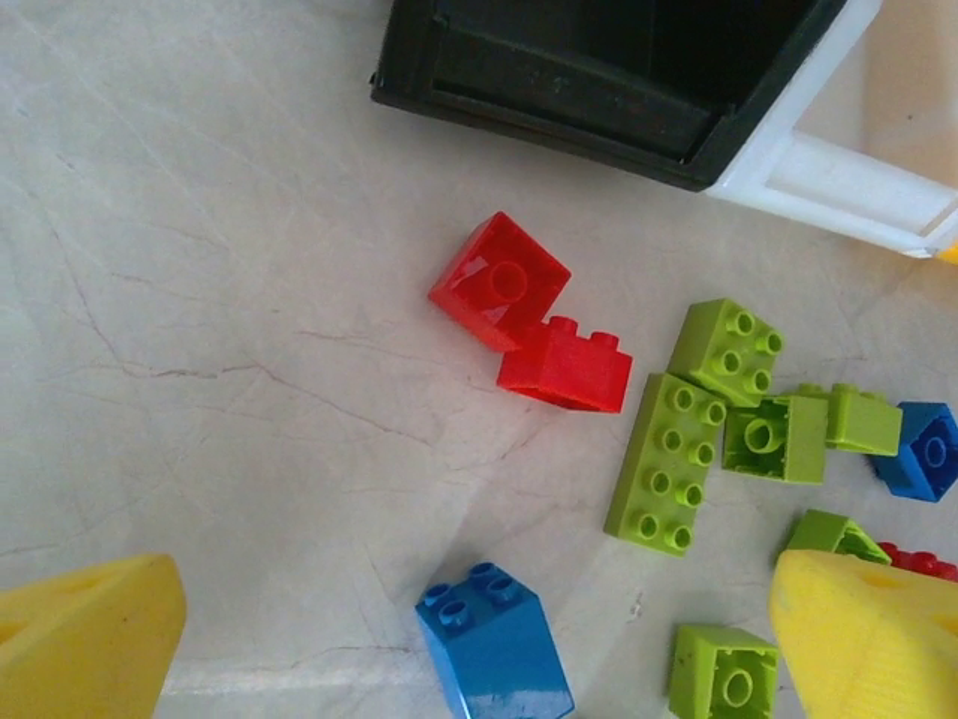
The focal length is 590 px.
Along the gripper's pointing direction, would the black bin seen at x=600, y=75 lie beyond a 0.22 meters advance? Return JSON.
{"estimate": false}
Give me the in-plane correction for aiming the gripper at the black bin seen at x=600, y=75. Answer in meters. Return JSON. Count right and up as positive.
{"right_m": 0.038, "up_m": 0.072}
